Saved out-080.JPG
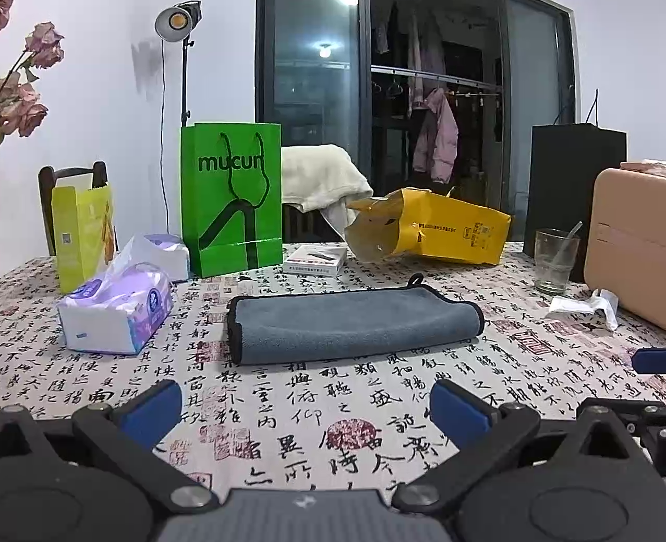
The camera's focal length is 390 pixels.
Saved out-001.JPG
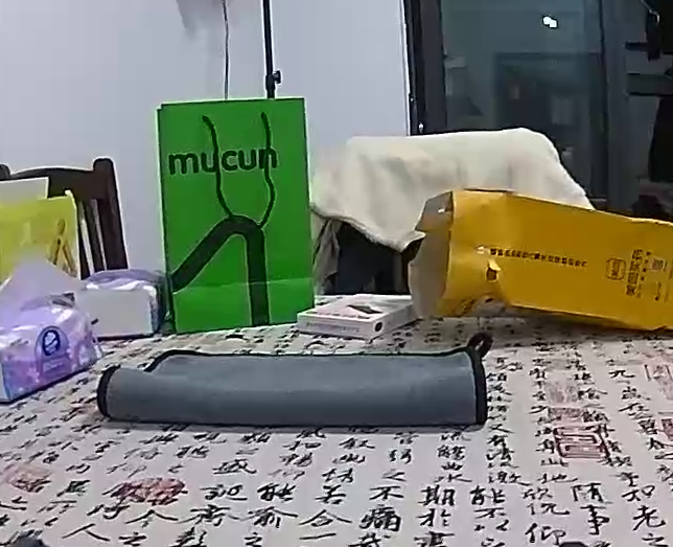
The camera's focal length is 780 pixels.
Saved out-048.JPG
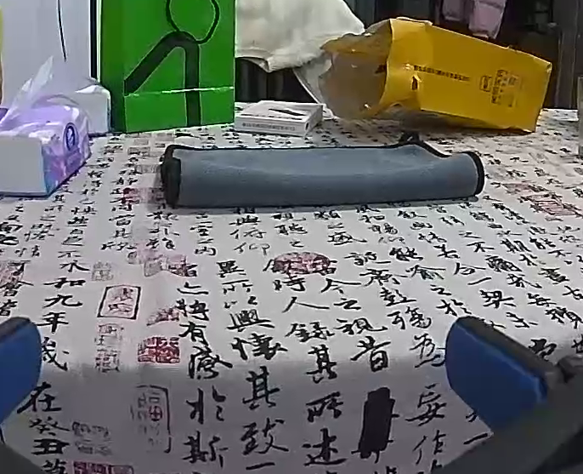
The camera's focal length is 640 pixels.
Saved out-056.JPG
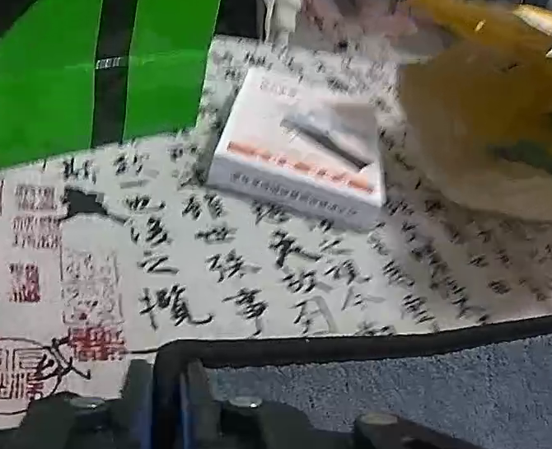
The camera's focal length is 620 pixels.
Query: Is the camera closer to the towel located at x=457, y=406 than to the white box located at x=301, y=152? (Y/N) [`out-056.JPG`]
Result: Y.
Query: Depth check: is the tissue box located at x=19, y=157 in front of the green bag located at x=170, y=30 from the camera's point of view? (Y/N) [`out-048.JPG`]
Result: Y.
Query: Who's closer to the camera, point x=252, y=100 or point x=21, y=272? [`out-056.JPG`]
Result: Comparing how far point x=252, y=100 and point x=21, y=272 are from the camera, the nearer is point x=21, y=272.
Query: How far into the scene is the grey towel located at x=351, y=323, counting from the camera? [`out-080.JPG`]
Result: The camera is separated from the grey towel located at x=351, y=323 by 443 millimetres.
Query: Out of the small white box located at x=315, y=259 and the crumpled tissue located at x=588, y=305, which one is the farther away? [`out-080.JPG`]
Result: Of the small white box located at x=315, y=259 and the crumpled tissue located at x=588, y=305, the camera is farther from the small white box.
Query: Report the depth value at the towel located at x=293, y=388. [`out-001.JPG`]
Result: From where the picture was taken, the towel located at x=293, y=388 is about 572 millimetres away.
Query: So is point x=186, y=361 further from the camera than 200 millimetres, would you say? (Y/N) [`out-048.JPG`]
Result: Y.
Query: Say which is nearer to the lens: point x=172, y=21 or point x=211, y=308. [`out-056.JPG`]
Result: Comparing point x=172, y=21 with point x=211, y=308, the nearer to the camera is point x=211, y=308.
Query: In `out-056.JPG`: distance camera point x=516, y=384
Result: From the look of it, point x=516, y=384 is 265 millimetres from the camera.
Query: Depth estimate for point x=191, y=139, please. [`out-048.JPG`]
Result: The camera sees point x=191, y=139 at a depth of 797 millimetres.
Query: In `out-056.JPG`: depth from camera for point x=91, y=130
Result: The camera is separated from point x=91, y=130 by 330 millimetres.
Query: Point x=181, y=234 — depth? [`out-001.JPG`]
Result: Measured from the camera, point x=181, y=234 is 901 millimetres away.
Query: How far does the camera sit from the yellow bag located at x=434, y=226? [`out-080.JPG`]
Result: Relative to the camera, the yellow bag located at x=434, y=226 sits at a depth of 674 millimetres.
